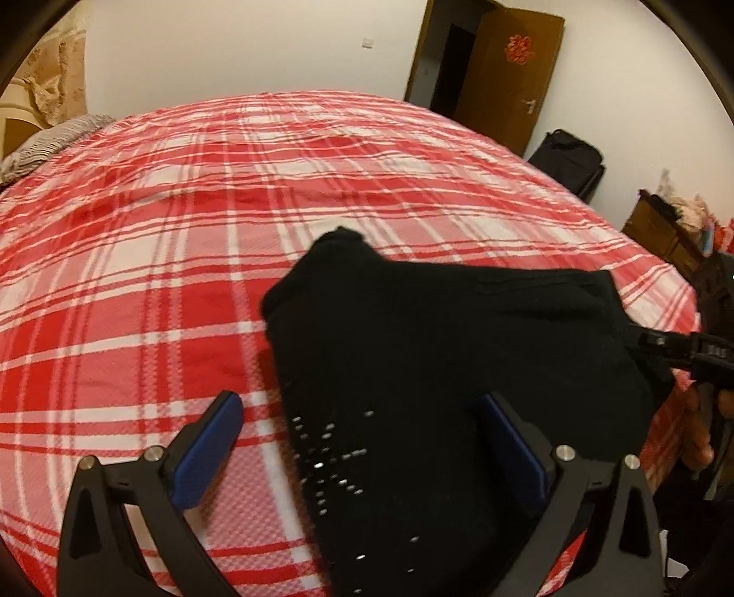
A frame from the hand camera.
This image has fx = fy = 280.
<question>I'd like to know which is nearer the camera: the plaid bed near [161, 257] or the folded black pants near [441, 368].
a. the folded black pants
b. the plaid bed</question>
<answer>a.</answer>
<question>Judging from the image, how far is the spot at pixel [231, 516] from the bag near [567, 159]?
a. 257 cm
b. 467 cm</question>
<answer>a.</answer>
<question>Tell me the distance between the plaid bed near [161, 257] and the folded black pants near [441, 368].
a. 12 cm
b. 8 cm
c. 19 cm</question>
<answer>c.</answer>
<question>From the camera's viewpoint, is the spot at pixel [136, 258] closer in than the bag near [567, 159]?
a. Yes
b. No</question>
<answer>a.</answer>
